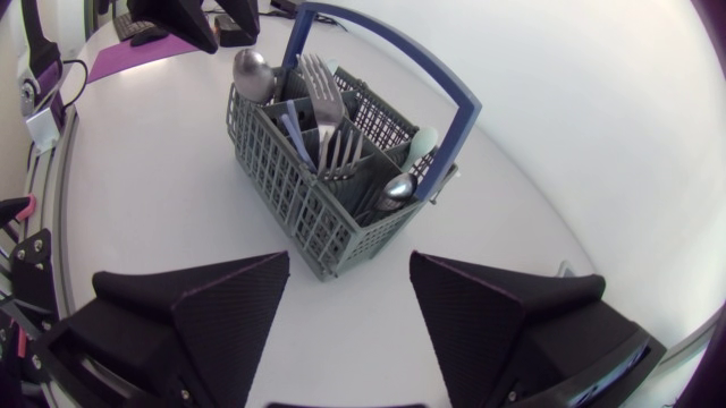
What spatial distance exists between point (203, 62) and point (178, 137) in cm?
26.4

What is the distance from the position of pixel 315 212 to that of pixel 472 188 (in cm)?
36.0

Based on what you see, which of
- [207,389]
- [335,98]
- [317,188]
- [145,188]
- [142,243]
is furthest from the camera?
[145,188]

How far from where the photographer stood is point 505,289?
52mm

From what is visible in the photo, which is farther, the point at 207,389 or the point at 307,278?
the point at 307,278

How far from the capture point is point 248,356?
0.073m

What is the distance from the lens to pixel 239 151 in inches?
11.32

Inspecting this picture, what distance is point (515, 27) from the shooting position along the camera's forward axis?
0.463 metres

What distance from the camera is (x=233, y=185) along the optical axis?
0.295 metres

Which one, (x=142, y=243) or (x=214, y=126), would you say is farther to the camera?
(x=214, y=126)

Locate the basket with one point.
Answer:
(329, 186)

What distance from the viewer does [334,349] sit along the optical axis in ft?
0.703

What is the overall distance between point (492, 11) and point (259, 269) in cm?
76.3

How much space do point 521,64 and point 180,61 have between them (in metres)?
0.823

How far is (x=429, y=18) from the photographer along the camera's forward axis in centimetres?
63.4

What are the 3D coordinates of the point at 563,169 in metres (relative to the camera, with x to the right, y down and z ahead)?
(0.542, -0.055, 0.501)

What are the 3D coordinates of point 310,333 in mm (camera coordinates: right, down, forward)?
(-41, 137, 218)

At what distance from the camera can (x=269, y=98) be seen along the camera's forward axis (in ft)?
0.634
